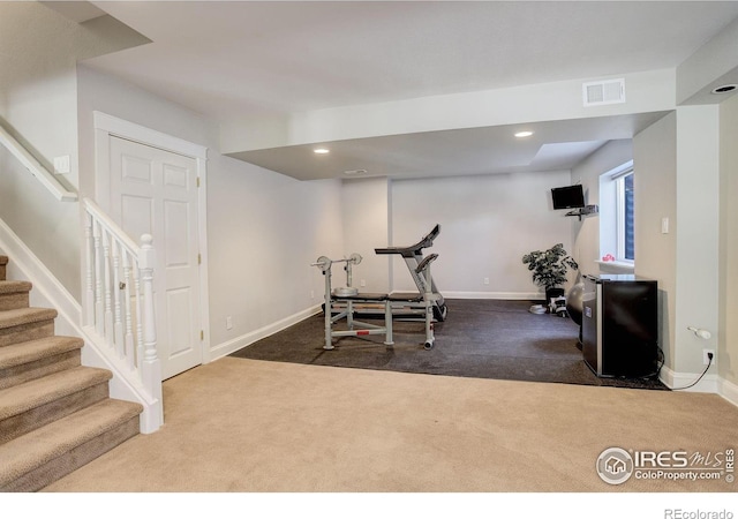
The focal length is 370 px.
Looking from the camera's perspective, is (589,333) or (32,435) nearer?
(32,435)

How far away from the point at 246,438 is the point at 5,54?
123 inches

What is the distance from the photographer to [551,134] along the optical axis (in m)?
3.31

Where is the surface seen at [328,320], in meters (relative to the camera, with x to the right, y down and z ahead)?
(-0.44, 0.66, 4.04)

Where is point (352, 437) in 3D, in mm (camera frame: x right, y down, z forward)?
(-96, 1023, 2135)

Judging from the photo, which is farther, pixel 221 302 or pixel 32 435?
pixel 221 302

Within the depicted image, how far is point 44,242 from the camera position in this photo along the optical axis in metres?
2.52

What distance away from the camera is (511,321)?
17.1 ft

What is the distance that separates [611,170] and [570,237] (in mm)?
2142

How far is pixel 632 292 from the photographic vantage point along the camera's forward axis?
2.92 m

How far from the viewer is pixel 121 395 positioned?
226cm

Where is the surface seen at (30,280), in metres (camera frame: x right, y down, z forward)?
(-2.28, 0.14, 2.50)

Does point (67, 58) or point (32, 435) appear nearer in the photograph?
point (32, 435)

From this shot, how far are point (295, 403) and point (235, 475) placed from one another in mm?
858

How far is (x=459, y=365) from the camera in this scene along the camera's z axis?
11.1 feet

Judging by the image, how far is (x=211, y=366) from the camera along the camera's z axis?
11.4ft

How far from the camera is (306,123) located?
3473 mm

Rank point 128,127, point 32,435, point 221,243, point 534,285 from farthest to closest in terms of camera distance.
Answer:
point 534,285, point 221,243, point 128,127, point 32,435

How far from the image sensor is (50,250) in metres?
2.51

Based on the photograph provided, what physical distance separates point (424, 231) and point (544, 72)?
4786 millimetres

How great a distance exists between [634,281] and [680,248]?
381mm

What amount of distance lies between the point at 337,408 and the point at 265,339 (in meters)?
2.09

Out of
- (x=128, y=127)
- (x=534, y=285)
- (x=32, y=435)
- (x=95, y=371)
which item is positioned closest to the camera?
(x=32, y=435)
